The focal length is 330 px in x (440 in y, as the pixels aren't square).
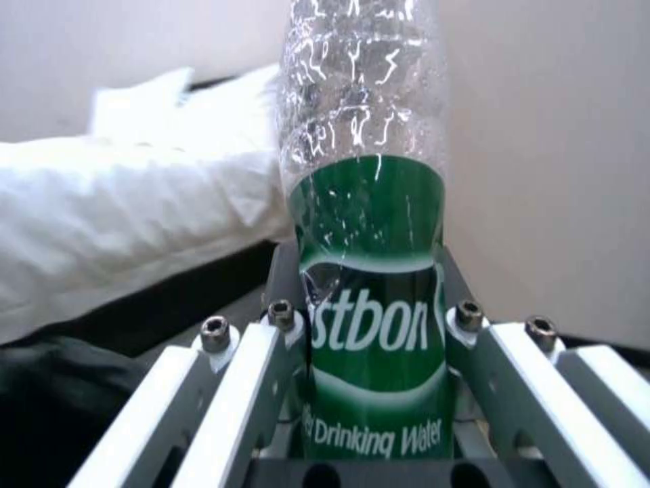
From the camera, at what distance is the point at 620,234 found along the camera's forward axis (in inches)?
41.44

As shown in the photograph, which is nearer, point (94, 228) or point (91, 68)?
point (94, 228)

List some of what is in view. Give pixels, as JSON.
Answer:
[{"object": "label", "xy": [372, 298]}]

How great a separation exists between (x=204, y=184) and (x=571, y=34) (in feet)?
3.921

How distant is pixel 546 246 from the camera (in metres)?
1.153

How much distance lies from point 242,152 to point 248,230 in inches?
6.87

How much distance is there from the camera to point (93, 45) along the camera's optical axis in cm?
209.0

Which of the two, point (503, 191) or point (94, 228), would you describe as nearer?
point (94, 228)

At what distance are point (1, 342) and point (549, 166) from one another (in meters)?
1.459

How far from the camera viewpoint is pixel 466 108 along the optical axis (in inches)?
48.47

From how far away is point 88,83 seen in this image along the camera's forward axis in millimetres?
2186

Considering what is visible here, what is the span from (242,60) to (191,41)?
0.374 meters

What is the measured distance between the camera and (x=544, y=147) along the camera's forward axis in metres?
1.125

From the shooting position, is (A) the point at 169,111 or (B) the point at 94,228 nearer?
(B) the point at 94,228

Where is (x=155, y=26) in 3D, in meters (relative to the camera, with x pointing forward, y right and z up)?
(1.915, -0.997, 0.957)

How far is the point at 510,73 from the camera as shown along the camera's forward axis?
115.0 centimetres

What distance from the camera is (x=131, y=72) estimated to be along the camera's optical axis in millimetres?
2059

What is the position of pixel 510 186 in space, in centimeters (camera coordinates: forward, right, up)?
(118.7, 67.0, 15.6)
